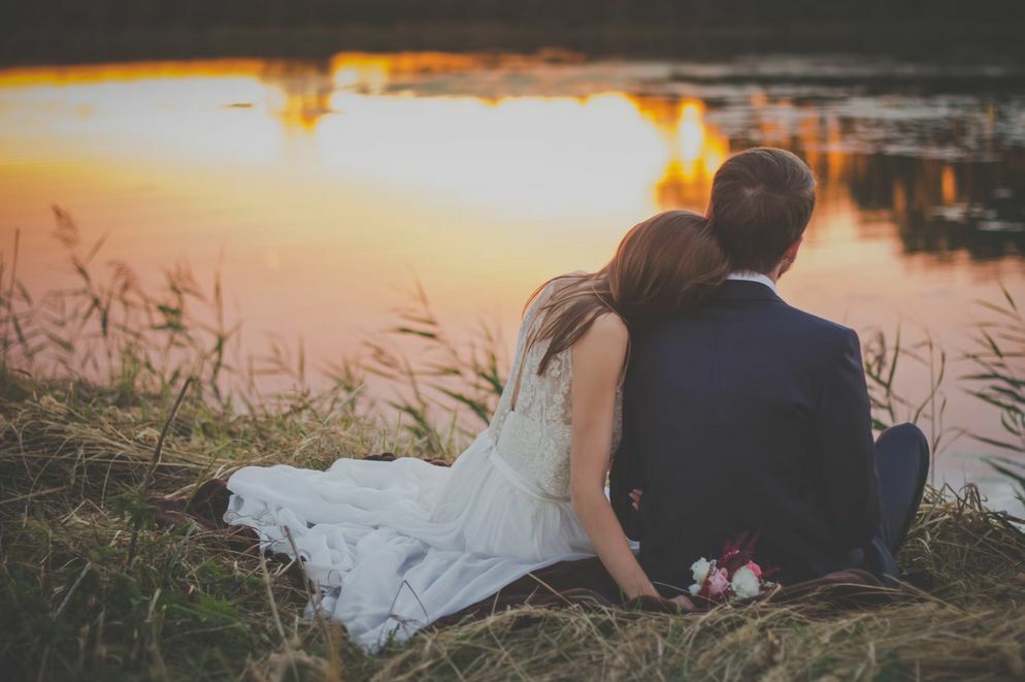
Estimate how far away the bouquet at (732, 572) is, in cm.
249.4
